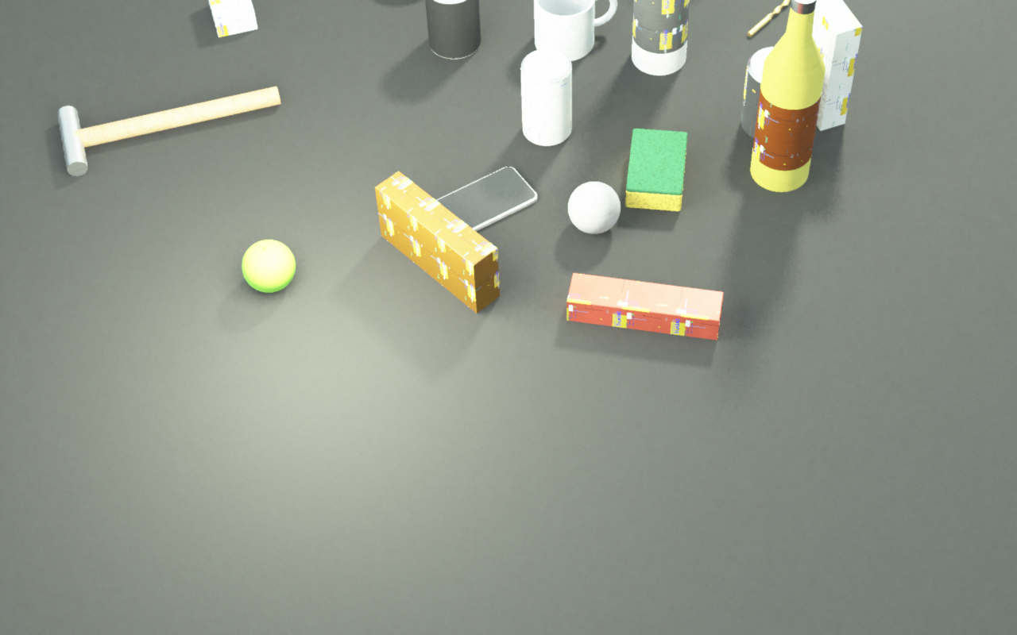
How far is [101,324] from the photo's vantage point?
2082 millimetres

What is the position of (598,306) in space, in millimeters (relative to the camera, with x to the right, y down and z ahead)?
(109, -13, 2031)

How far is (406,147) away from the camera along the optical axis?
2257mm

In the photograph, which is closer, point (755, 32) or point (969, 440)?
point (969, 440)

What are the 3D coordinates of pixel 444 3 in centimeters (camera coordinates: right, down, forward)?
(-8.7, -42.7, 227.7)

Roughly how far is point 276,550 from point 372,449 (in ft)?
0.549

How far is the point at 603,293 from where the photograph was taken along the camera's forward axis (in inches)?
80.34

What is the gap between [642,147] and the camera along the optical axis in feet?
7.199

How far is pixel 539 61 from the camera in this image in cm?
217.7

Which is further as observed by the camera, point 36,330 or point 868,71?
point 868,71

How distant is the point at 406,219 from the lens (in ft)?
6.795

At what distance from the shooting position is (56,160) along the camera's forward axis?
226.0 centimetres

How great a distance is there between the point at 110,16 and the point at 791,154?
3.333 feet

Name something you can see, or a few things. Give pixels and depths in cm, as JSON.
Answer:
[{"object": "can", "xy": [547, 97], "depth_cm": 217.4}, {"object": "ball", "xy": [593, 207], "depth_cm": 210.1}]

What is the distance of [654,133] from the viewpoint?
2209 mm

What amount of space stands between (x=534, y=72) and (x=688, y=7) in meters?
0.253

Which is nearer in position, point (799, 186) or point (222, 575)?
point (222, 575)

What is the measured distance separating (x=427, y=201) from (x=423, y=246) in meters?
0.057
